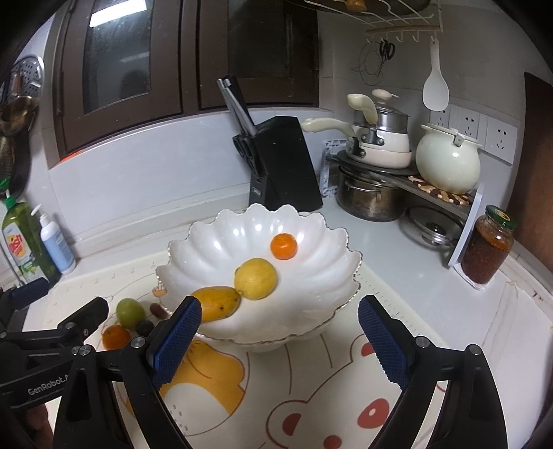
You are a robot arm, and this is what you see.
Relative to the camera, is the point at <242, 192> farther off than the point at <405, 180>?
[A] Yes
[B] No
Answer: [A] Yes
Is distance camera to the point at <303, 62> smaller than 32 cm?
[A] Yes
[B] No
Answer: [B] No
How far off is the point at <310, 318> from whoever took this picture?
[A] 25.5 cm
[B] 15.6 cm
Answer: [A] 25.5 cm
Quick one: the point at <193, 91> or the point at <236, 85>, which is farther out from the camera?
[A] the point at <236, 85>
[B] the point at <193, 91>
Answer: [B] the point at <193, 91>
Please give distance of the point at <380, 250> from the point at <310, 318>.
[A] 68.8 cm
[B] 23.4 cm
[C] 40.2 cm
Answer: [B] 23.4 cm
